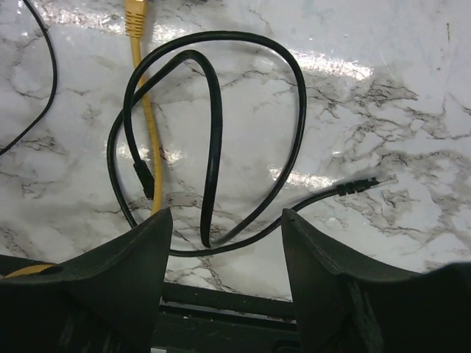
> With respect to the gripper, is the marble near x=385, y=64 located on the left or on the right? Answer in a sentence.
With the gripper as reference, the marble near x=385, y=64 sits to the right.
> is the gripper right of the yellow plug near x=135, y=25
yes
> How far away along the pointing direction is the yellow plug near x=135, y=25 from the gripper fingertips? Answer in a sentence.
The gripper's remaining advance to be level with the yellow plug near x=135, y=25 is 11.8 cm.
